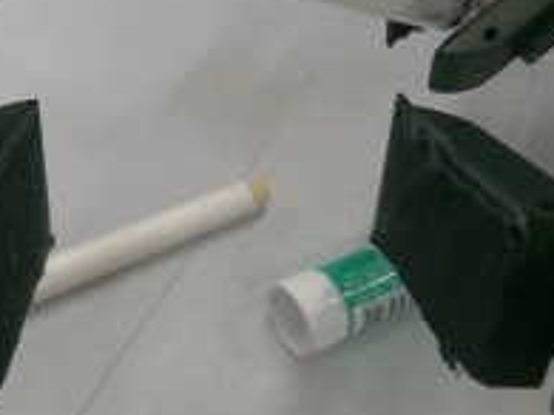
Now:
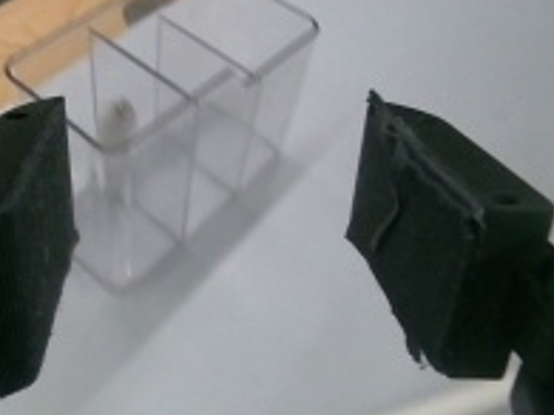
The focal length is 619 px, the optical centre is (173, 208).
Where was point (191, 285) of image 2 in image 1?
out of view
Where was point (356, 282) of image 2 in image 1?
out of view
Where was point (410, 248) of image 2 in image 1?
on the gripper
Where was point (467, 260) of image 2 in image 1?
on the gripper
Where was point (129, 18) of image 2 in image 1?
out of view
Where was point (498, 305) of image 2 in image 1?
on the gripper
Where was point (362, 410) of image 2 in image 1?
out of view
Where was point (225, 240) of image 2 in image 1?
out of view
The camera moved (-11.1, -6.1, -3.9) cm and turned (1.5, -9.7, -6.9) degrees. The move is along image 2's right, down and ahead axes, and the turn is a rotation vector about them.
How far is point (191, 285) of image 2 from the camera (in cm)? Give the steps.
Same point in image 1: out of view, so can't triangulate
Estimated depth ≈ 28.8 cm
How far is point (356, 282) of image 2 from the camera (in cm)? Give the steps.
Same point in image 1: out of view, so can't triangulate
Estimated depth ≈ 29.3 cm
